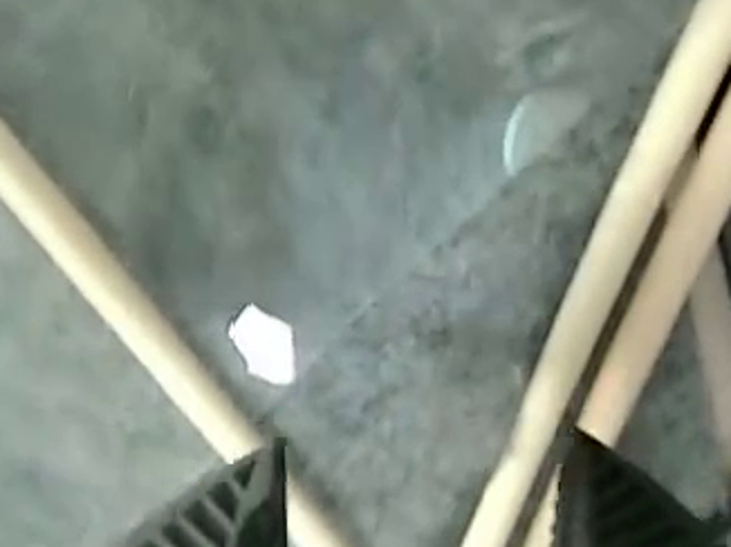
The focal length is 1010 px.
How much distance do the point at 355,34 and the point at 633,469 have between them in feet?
0.196

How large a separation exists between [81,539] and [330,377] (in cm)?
5.7

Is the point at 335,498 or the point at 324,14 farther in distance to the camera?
the point at 335,498

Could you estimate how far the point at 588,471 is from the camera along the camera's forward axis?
0.378ft

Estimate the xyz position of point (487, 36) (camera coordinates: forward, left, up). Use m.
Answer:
(0.116, -0.014, 0.027)

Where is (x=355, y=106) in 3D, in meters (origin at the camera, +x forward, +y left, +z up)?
(0.123, 0.001, 0.020)

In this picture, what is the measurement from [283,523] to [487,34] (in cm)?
6.3

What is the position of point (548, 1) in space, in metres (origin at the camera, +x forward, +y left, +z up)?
(0.113, -0.020, 0.030)

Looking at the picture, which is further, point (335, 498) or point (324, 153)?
point (335, 498)

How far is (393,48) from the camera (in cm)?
11.8

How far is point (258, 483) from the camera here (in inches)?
4.60

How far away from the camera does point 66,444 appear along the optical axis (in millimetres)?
158

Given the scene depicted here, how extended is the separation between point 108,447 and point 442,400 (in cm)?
5.3

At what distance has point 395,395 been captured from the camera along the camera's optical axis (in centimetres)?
14.5

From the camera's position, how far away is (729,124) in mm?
118

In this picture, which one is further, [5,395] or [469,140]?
[5,395]

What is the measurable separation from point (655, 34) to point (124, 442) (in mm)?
97

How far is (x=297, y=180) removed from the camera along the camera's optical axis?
12.9cm

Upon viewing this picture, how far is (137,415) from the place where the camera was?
15.3 cm

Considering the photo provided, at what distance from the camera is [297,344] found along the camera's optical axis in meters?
0.142

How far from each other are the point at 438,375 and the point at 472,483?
0.021m
